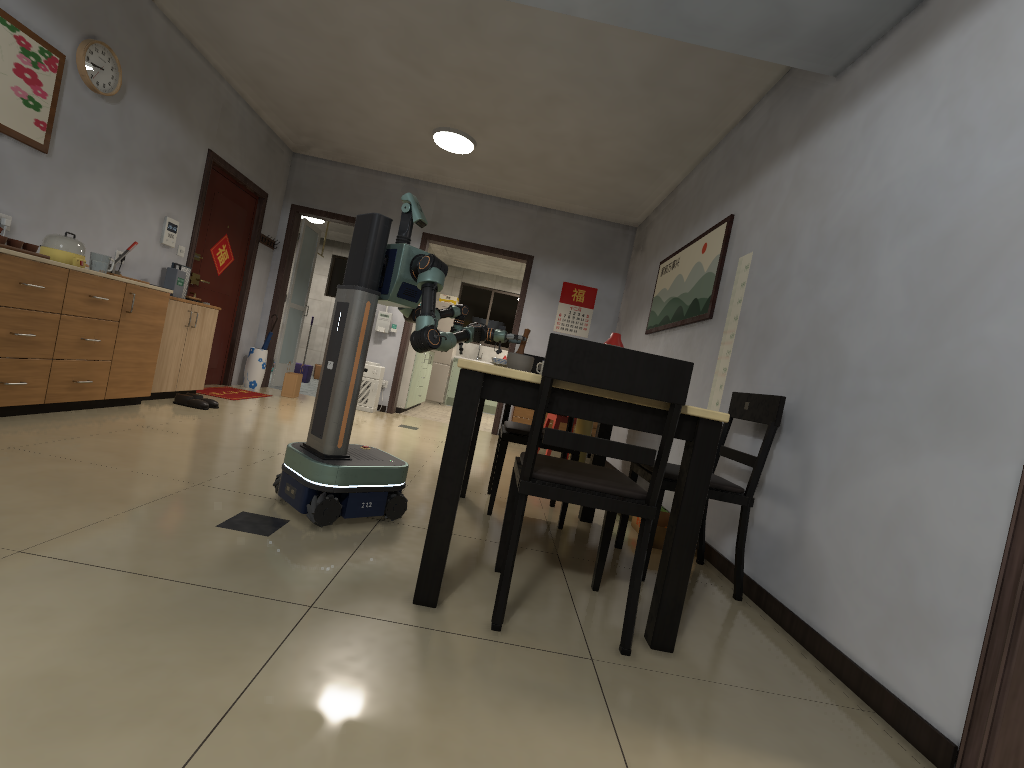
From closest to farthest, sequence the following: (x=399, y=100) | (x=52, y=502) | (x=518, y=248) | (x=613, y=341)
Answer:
(x=52, y=502) → (x=613, y=341) → (x=399, y=100) → (x=518, y=248)

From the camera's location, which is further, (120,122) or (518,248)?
(518,248)

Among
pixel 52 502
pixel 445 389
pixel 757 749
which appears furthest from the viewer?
pixel 445 389

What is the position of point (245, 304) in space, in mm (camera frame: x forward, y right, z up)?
(5350, -2894, 863)

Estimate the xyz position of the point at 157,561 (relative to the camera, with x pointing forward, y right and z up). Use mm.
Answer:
(1436, -1033, -517)

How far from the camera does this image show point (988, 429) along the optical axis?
50.35 inches

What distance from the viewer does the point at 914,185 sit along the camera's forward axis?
5.574ft

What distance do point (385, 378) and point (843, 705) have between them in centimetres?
512.9

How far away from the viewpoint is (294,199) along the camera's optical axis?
5.736 metres

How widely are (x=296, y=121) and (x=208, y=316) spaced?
219.5 centimetres

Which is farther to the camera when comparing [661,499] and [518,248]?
[518,248]

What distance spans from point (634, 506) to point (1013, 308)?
110.9 centimetres

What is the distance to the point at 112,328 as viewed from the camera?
303.7cm

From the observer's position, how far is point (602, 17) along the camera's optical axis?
2.245 meters

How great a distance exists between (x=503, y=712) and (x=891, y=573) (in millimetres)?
1227

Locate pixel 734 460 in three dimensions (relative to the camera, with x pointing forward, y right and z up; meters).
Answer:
(2.286, 1.032, -0.355)

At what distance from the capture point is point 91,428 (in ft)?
8.703

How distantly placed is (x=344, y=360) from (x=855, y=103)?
2438mm

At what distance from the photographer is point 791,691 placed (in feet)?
4.732

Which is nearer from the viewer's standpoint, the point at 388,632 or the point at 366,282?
the point at 388,632

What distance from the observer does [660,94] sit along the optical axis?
3265 mm

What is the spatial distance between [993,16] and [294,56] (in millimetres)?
4047

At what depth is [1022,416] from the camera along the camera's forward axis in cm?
120.4
